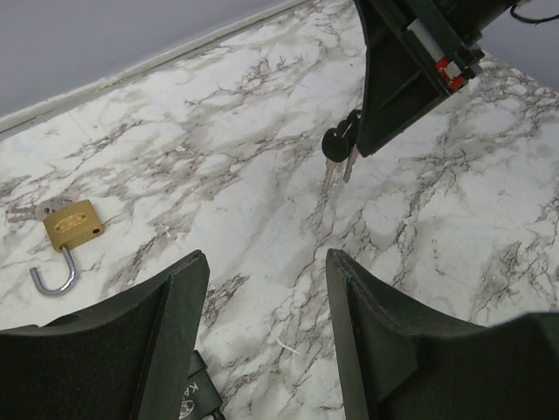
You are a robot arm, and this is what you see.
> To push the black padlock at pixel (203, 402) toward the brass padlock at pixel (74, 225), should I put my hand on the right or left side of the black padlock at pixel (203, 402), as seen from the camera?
right
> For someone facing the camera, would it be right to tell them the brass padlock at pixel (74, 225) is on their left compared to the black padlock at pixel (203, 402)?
no
